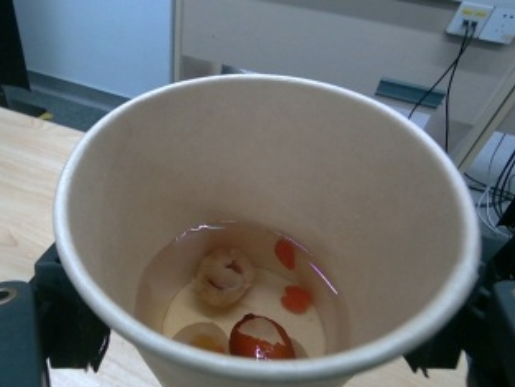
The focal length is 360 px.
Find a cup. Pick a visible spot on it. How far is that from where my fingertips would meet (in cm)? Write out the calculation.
Where the fingertips would meet: pixel (237, 224), depth ≈ 11.2 cm
Cup: pixel (275, 152), depth ≈ 12.3 cm
Ahead = object depth - fingertip depth = 12.3 - 11.2 = 1.1 cm
Right of the fingertips ≈ 1.4 cm
Down from the fingertips ≈ -2.4 cm
Distance = √(ahead² + right² + down²) = √(1.1² + 1.4² + (-2.4)²) = 3.0 cm
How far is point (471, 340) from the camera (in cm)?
6.7
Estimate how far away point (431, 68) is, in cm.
117.7
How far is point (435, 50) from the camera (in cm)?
114.3
